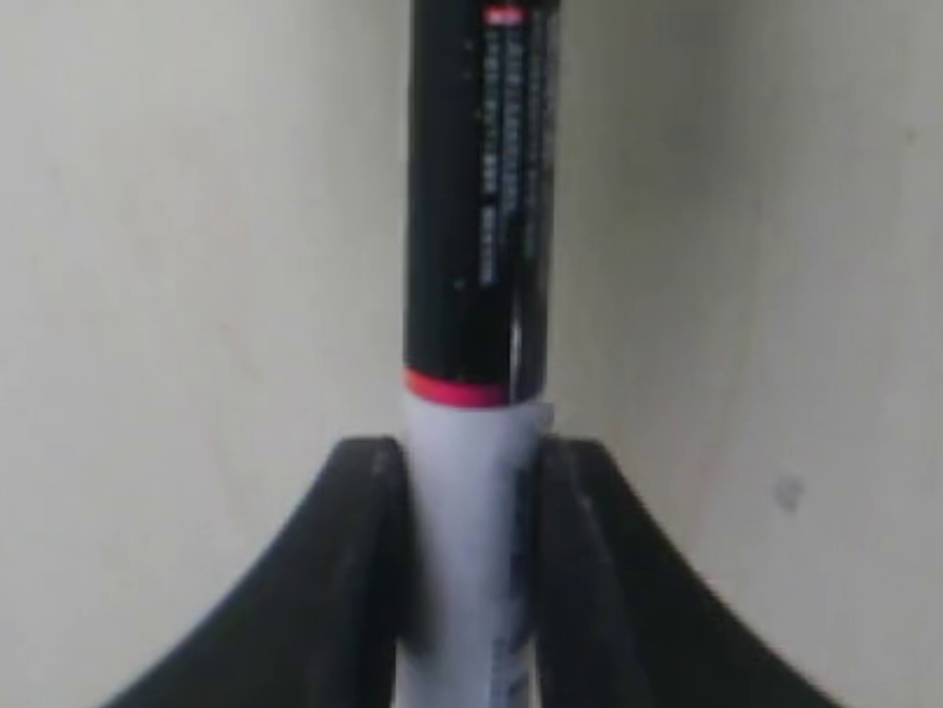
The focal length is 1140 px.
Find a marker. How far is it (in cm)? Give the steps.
Position in the image: (478, 206)
Endpoints: (408, 271), (548, 273)
Size in the image = sqrt((548 - 408)^2 + (273 - 271)^2) = 140 px
Actual size: about 1.3 cm
Distance = focal length * actual size / size in the image = 1140 * 1.3 / 140 = 10.6 cm
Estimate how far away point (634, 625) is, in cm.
8.2
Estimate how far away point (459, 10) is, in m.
0.095
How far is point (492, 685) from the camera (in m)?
0.108
